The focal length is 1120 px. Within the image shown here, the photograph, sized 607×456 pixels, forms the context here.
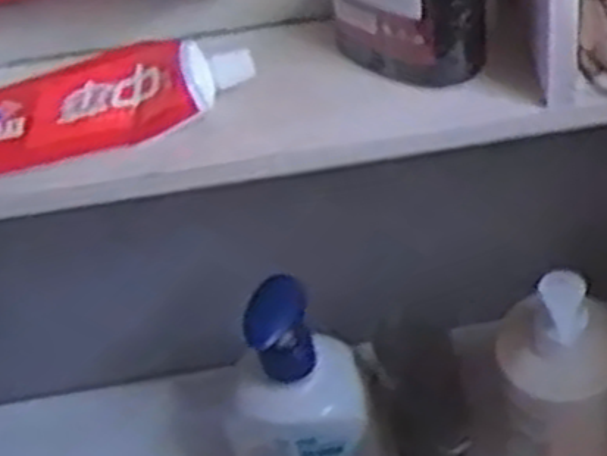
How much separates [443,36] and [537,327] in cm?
20.8

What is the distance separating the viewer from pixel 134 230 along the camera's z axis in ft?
1.760

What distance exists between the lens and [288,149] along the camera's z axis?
19.51 inches

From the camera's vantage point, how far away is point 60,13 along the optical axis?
1.885 feet

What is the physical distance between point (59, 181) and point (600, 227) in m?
0.359

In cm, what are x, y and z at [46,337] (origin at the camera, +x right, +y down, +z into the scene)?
(-14.9, 6.3, 68.2)

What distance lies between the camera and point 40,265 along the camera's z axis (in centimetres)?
57.1

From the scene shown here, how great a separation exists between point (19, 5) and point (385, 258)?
0.835 feet

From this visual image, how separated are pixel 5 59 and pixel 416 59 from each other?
21.3 centimetres

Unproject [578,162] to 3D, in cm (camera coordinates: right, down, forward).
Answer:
(16.3, -3.9, 65.1)

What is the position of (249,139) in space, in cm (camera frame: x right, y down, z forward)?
(-2.3, -3.9, 48.9)

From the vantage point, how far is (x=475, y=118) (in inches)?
18.93

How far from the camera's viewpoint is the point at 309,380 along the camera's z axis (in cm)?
64.1

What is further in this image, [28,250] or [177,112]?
[28,250]

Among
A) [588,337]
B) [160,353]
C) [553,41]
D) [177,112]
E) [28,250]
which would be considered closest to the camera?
[553,41]

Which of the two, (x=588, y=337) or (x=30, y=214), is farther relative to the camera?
(x=588, y=337)

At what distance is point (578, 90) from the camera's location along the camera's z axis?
18.38 inches

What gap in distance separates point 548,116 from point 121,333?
334 mm

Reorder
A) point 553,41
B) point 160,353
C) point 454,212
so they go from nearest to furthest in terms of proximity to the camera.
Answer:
point 553,41, point 454,212, point 160,353

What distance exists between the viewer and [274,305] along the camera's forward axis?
59.9cm

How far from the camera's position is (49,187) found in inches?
19.38

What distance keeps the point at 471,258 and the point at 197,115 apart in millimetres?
258

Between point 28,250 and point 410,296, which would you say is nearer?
point 28,250
